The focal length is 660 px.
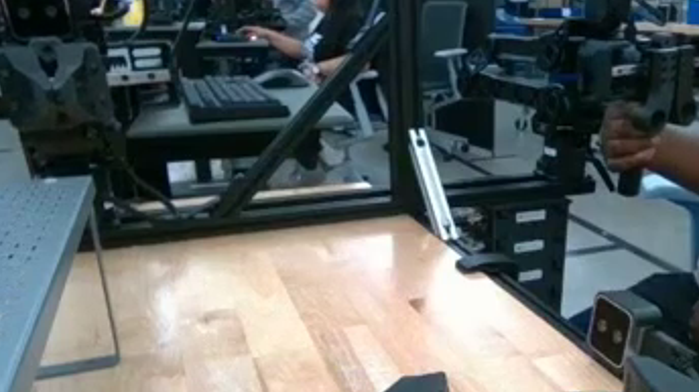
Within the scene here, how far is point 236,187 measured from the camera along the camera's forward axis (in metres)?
0.79

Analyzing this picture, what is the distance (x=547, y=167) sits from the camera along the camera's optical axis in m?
0.94

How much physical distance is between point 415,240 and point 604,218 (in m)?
2.22

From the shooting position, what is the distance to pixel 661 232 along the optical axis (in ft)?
8.19

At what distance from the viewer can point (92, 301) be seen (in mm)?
613

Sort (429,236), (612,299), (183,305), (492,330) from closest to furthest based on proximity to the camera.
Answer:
(612,299) → (492,330) → (183,305) → (429,236)

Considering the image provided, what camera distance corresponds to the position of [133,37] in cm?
62.6

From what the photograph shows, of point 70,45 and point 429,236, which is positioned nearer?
point 70,45

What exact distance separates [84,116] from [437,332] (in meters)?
0.33

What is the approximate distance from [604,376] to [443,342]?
126 mm

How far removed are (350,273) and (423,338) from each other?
15.7cm

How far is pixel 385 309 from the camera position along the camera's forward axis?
56.1cm

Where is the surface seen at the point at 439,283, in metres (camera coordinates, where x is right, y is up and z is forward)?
(0.085, -0.082, 0.610)

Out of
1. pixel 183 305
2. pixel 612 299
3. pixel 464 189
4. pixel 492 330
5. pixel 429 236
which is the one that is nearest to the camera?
pixel 612 299

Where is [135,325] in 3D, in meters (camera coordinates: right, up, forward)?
(-0.169, -0.106, 0.558)

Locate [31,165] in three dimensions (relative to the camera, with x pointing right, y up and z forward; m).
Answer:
(-0.294, 0.026, 0.687)

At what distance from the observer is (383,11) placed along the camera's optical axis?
782 millimetres

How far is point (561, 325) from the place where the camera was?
0.51m

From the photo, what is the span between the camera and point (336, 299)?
591 millimetres

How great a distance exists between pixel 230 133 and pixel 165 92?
44.1cm

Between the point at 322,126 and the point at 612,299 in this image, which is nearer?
the point at 612,299

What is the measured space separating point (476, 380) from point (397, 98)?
43.7 cm

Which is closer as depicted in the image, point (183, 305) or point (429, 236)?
point (183, 305)
